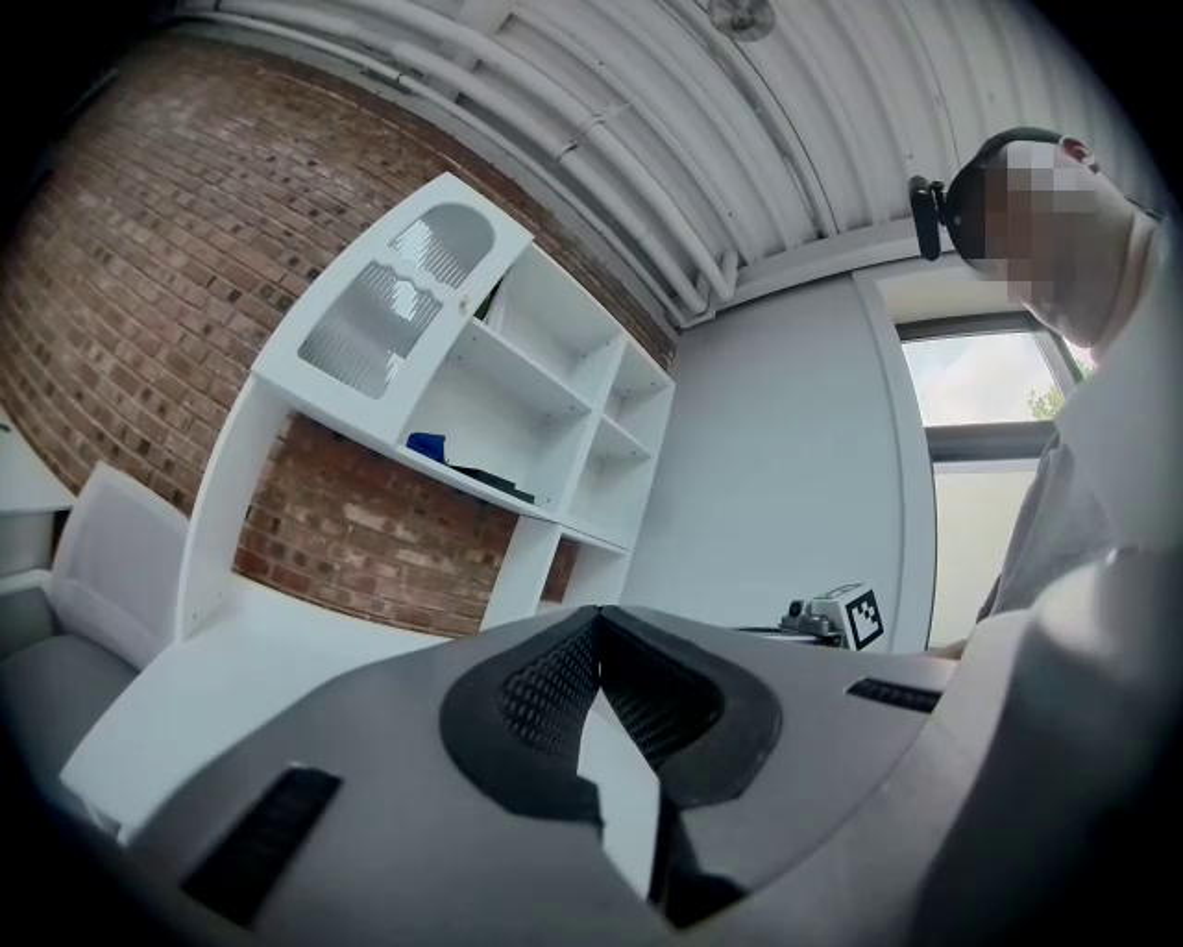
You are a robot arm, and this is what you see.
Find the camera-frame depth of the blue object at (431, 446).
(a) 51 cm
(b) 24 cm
(a) 51 cm
